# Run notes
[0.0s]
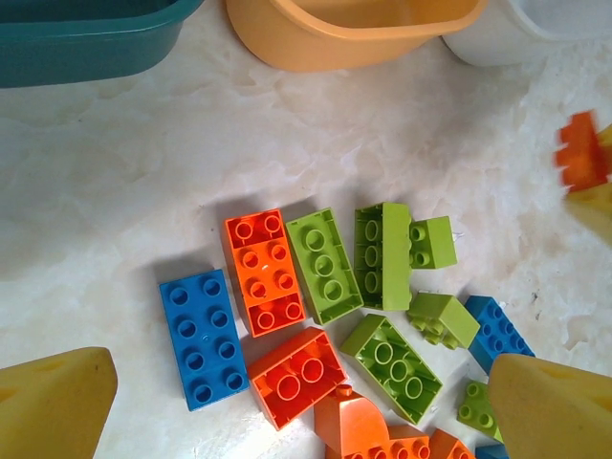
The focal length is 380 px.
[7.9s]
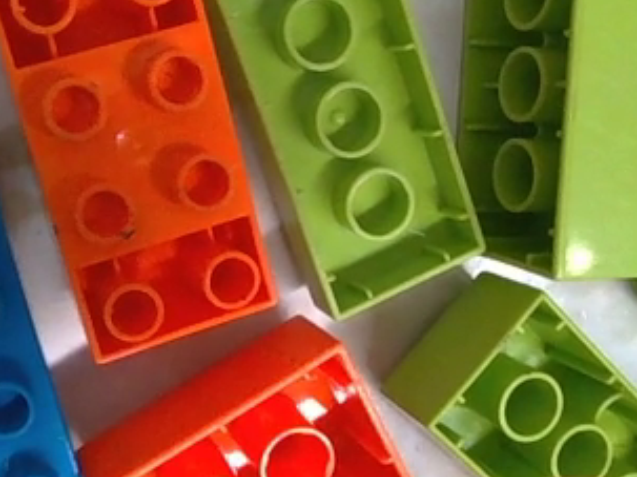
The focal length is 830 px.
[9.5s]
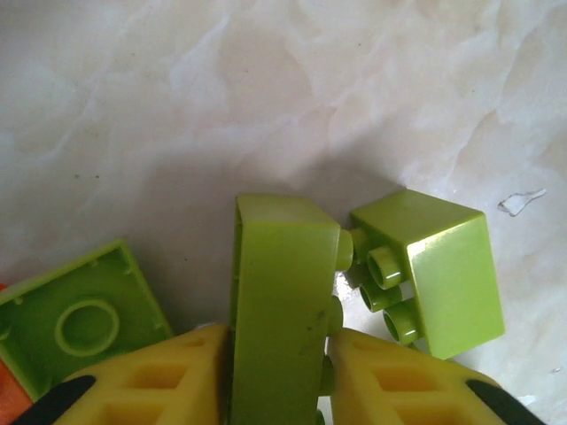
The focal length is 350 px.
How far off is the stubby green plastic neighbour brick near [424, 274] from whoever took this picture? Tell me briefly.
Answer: About 2.9 in from the camera.
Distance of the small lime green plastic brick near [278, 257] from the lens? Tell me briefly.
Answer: Approximately 2.6 in.
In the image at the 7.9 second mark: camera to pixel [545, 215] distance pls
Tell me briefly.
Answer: Around 6.0 in.
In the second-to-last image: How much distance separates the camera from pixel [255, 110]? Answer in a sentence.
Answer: I'd estimate 5.4 in.
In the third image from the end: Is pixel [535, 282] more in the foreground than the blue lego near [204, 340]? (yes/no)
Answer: No
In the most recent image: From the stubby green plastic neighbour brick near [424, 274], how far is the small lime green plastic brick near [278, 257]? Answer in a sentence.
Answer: It's about 1.2 in.
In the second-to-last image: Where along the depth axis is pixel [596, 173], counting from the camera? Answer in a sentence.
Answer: That's 5.6 in.
